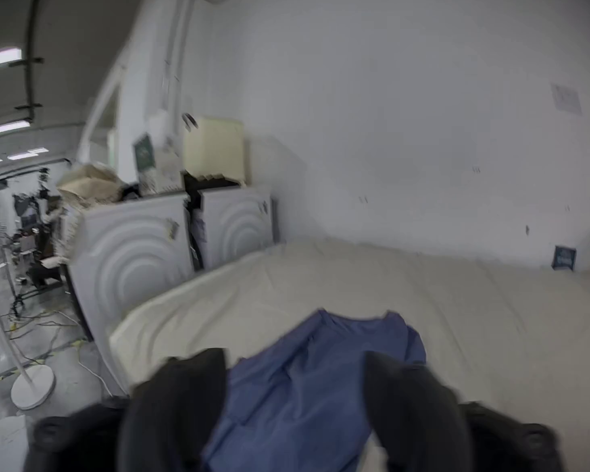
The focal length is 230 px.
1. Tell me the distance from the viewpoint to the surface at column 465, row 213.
around 988 millimeters
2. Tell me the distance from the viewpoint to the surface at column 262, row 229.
around 1452 millimeters
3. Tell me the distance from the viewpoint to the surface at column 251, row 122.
around 1652 millimeters
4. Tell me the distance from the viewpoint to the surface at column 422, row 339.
around 427 millimeters
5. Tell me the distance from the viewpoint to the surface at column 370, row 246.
around 1159 millimeters
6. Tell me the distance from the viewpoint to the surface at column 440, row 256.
around 959 millimeters
